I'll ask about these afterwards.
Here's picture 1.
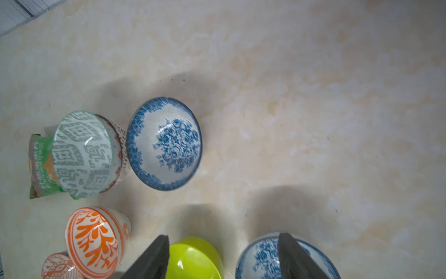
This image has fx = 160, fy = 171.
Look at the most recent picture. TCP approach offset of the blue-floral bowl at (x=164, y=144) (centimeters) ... 16.6
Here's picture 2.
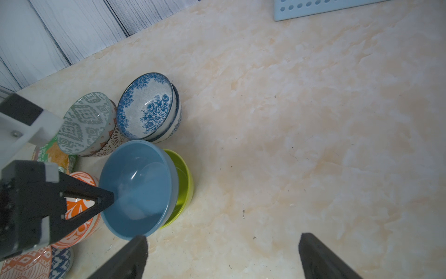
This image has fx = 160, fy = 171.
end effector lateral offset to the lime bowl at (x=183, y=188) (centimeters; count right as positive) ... -5.5
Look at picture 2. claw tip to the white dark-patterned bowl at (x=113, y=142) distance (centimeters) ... 28.6
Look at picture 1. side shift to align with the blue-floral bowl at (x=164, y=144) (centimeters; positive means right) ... -9.4
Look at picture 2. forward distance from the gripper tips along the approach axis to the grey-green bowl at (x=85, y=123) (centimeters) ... 23.1
